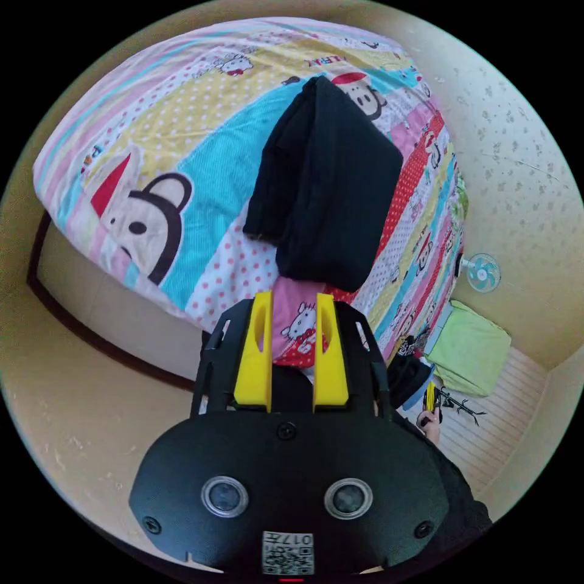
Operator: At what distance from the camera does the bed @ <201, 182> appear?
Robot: 5.4 inches
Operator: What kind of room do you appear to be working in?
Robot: It looks like a bedroom.
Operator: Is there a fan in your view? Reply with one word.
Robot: Yes
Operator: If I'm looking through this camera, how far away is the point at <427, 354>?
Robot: 57.0 inches
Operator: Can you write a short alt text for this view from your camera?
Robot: A gripper with yellow fingers reaches toward folded black fabric on a bed with a colourful cartoon-print cover.
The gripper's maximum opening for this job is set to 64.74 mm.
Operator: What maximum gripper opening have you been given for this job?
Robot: 64.74 mm
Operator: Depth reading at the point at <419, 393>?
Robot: 27.3 inches
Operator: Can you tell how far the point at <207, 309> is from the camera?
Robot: 7.6 inches
